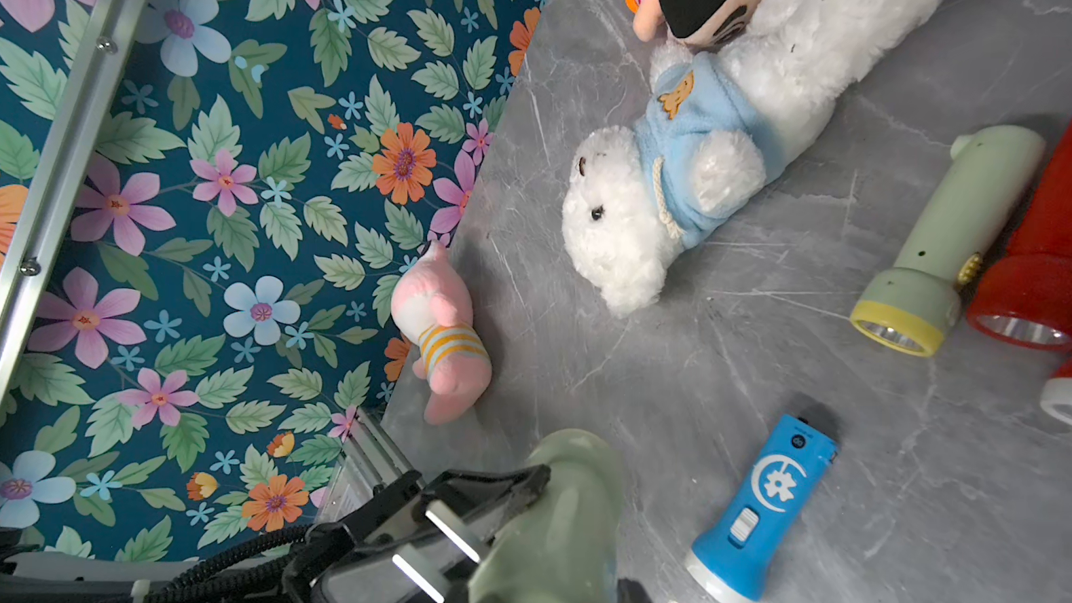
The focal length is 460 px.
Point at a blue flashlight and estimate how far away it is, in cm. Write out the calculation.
Location: (727, 562)
Opposite edges: (712, 596), (807, 424)
Apparent span = √((807 - 712)² + (596 - 424)²) = 196 px
Real span ≈ 11.3 cm
Distance = focal length × real span / apparent span = 460 × 11.3 / 196 = 26.5 cm
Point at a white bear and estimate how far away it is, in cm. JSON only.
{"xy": [741, 106], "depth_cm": 28.7}
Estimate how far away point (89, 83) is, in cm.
40.2
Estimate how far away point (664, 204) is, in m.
0.329
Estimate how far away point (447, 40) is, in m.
0.627
